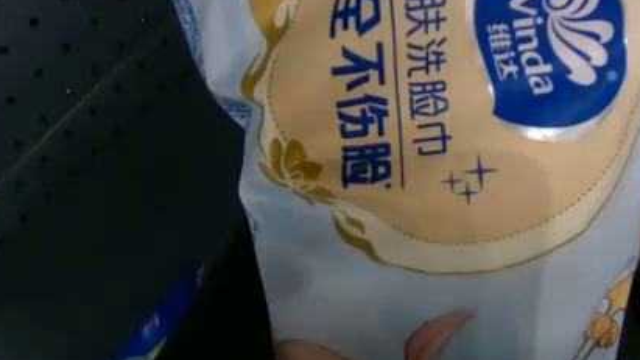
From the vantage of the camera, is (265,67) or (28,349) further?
(28,349)

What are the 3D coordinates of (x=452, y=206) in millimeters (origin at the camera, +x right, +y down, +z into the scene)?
(19, 4, 73)

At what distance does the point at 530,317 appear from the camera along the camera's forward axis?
75mm

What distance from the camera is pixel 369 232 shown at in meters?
0.077

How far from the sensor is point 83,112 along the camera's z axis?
40.3 cm

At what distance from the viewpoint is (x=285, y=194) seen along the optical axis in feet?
0.261

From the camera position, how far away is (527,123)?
0.070 metres

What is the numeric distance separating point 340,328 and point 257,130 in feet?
0.110

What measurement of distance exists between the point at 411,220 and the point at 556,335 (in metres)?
0.030

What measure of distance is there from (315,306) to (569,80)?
51mm

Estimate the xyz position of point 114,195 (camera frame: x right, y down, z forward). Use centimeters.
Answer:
(-15.4, 1.2, 40.9)

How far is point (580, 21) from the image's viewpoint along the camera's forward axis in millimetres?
68

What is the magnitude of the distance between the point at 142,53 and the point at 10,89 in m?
0.088

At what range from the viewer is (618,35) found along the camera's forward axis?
0.068 meters

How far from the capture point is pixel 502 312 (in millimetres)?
75

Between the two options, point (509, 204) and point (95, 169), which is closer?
point (509, 204)

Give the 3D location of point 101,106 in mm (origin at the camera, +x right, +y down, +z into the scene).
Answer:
(-162, -54, 408)

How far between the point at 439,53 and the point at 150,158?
0.370 m

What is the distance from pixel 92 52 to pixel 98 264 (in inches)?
5.92

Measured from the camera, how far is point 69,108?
39.5cm
